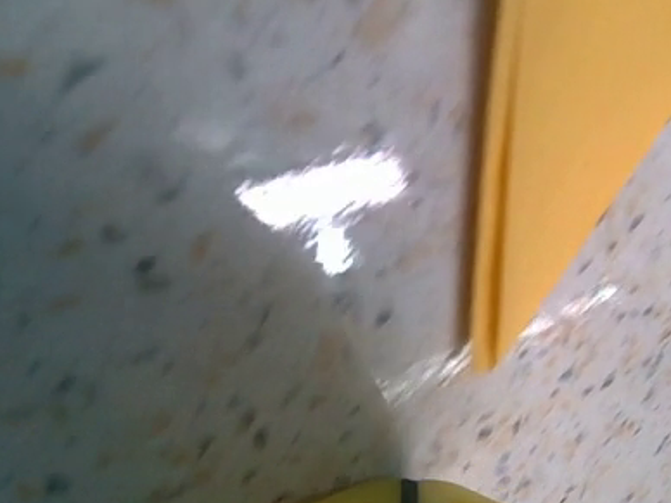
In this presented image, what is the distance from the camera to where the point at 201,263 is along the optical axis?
0.063m

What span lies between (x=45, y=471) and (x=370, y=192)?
0.133 feet

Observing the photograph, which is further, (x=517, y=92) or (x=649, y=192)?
(x=649, y=192)

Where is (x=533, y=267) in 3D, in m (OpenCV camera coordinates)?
(0.026, 0.002, 0.086)

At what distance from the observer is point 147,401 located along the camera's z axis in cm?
6.7

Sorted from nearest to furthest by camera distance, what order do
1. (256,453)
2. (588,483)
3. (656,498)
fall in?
(256,453)
(588,483)
(656,498)

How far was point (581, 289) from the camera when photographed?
0.309 ft

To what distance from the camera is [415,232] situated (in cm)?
7.4

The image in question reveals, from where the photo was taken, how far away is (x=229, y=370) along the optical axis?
0.229 feet

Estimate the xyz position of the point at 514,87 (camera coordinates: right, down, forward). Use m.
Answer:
(0.019, -0.018, 0.071)

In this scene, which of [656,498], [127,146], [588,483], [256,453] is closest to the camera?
[127,146]

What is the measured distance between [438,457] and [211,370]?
41 mm

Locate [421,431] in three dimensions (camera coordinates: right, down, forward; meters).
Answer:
(0.012, 0.024, 0.090)

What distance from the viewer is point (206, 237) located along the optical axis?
6.2cm

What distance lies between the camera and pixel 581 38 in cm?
7.4

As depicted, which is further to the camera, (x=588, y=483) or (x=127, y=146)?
(x=588, y=483)

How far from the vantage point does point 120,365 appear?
0.208 ft

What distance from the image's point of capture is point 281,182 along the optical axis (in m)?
0.063

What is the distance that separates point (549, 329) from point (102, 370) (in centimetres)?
6.0

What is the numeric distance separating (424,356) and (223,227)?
3.4 cm

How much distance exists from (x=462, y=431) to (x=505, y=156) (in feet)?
0.136

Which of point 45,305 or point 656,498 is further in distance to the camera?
point 656,498

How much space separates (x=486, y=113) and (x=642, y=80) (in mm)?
26
